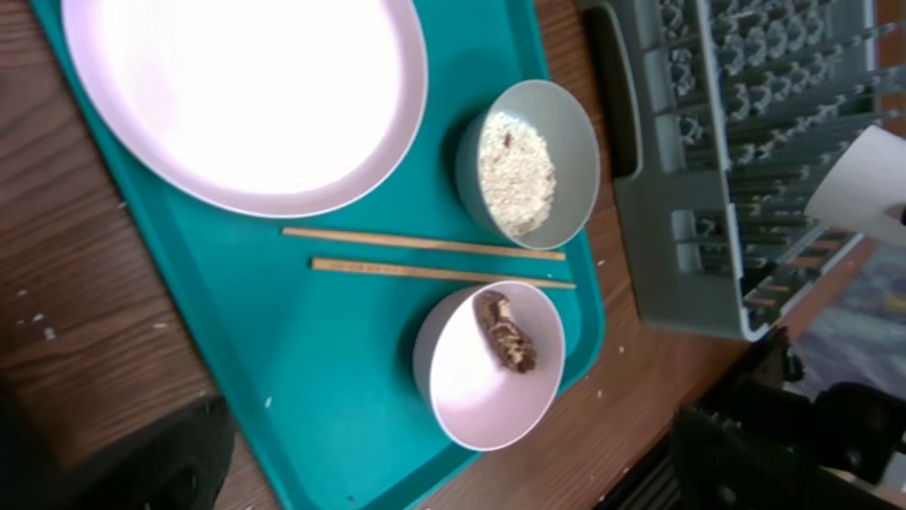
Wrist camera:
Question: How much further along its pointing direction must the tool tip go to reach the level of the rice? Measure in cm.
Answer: 28.0

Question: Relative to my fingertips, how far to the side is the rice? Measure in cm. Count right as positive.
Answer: +4.9

